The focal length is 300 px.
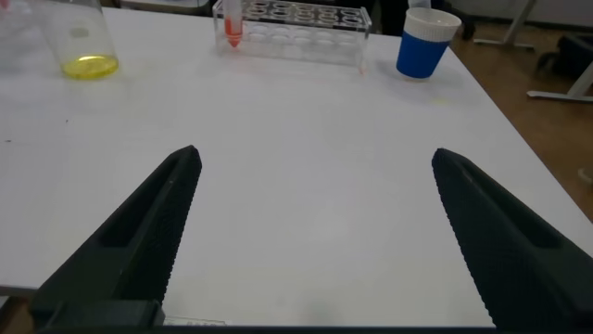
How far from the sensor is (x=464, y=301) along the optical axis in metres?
0.232

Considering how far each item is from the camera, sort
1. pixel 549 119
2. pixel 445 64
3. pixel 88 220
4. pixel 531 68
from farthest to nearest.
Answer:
pixel 531 68 → pixel 549 119 → pixel 445 64 → pixel 88 220

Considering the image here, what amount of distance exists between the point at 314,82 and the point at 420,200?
0.811 feet

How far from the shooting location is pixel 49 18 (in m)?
0.363

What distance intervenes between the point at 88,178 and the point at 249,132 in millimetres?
171

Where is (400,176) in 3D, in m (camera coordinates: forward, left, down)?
(0.326, -0.116, 0.007)

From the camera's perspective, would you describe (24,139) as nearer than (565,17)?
Yes

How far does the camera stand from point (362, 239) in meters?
0.264

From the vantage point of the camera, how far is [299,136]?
14.26 inches

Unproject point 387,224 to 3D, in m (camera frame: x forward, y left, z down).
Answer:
(0.279, -0.087, 0.050)

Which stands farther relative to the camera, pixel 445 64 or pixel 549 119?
pixel 549 119

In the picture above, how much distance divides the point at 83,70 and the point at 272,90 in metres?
0.258

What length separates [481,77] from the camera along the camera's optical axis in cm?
218.9

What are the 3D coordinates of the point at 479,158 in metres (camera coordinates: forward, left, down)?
(0.360, -0.224, -0.015)

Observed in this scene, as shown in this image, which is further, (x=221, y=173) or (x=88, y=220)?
(x=221, y=173)

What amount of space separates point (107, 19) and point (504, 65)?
2778mm

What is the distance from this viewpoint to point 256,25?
48.7cm

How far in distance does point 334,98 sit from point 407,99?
110 millimetres

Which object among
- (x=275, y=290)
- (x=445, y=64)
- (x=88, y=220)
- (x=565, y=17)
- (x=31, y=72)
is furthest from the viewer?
(x=565, y=17)

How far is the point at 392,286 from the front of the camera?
235 mm

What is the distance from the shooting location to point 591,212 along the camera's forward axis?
1.288 metres

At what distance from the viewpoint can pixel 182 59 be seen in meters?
0.480

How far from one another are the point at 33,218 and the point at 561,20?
447.1 centimetres
